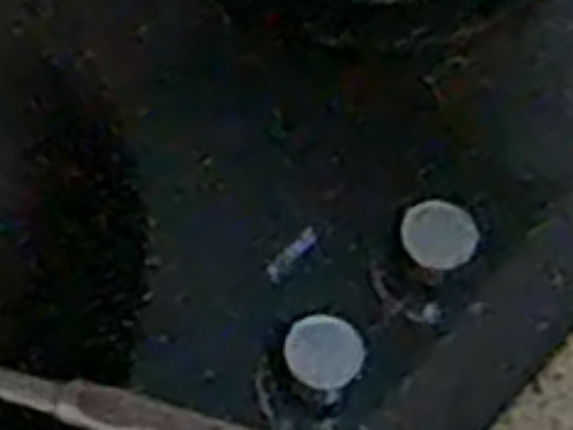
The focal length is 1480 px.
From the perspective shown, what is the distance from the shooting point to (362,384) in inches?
29.76

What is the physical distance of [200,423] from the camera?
56.4 centimetres

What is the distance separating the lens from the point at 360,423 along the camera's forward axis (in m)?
0.751

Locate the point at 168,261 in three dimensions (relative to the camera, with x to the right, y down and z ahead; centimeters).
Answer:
(-6.1, 2.4, 75.9)

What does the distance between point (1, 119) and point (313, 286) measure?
182 mm

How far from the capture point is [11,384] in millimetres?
599

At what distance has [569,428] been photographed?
2.498 feet

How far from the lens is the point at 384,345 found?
2.518 feet

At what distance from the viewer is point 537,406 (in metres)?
0.767

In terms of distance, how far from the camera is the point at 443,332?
2.573 ft

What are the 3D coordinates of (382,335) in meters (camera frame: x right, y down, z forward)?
(0.049, 0.062, 0.769)

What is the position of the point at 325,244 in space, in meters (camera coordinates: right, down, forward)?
(0.021, 0.016, 0.780)

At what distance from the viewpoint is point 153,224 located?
0.762m
